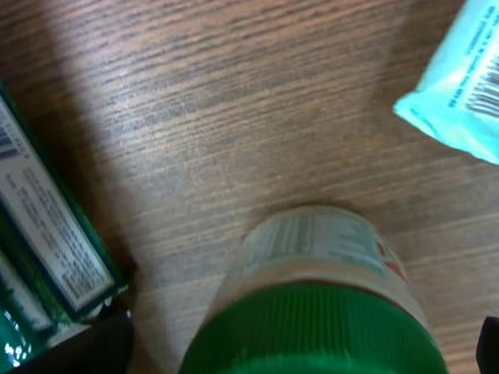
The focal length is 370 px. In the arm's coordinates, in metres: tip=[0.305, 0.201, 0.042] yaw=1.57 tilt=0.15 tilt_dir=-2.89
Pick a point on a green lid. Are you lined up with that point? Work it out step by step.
Green lid: at (310, 343)
Where the gripper would land: (310, 250)
Offset right in the picture ≈ 0.002 m
Offset up in the picture ≈ 0.019 m, after correcting for the viewing angle (in raw pixels, the point is below the landing spot)
Picture right, in the arm's axes = (cos(yaw), sin(yaw)) = (cos(1.57), sin(1.57)) = (0.001, 1.000)
Picture up, in the arm's axes = (-sin(yaw), cos(yaw)) = (-1.000, 0.001)
Move = offset right × picture right + offset up × picture up = 0.002 × (0.001, 1.000) + 0.019 × (-1.000, 0.001) = (-0.019, 0.002) m
Goal = tip + move = (0.305, 0.201) + (-0.019, 0.002) = (0.286, 0.203) m
Distance to move = √((-0.019)² + 0.002²) = 0.019 m
Lined up (within 0.02 m)? 0.019 < 0.02, so yes
